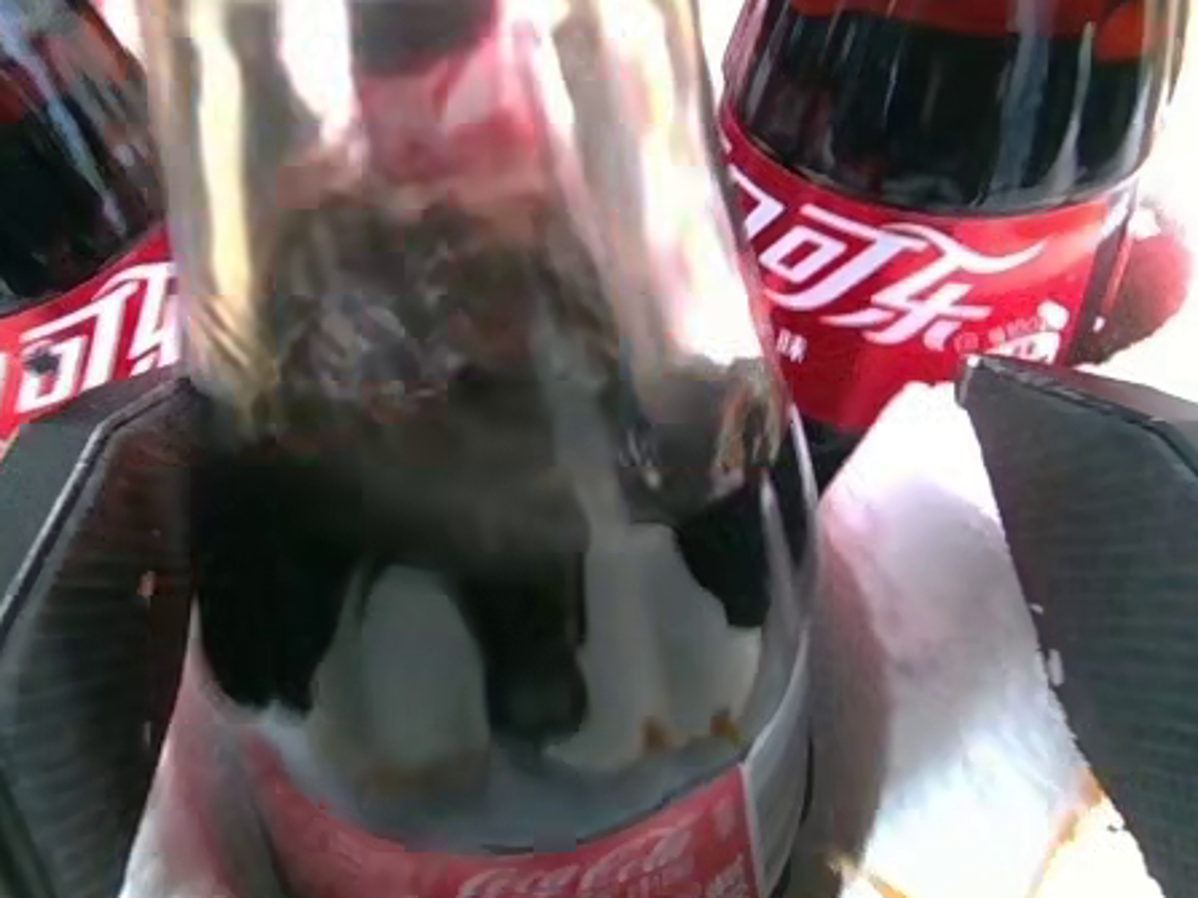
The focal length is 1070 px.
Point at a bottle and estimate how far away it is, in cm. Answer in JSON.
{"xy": [963, 28], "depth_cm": 10.5}
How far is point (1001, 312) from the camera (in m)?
0.114
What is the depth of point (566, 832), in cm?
7.1
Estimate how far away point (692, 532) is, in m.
0.072
